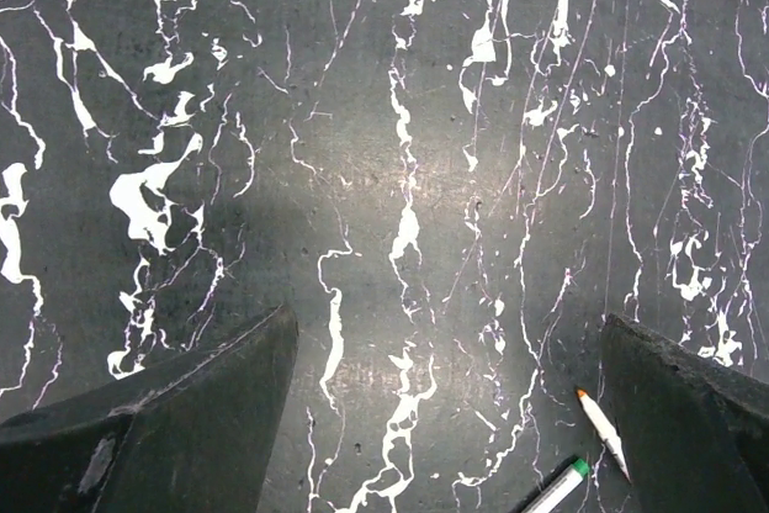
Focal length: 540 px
Q1. Suppose the image is mirrored across its horizontal midline. Is the green-ended pen @ (568, 480) then left or right of centre?
A1. Right

Q2. Which way does the green-ended pen @ (568, 480) travel if it's shoved inward, toward the photo's middle, left or right?
A2. Left

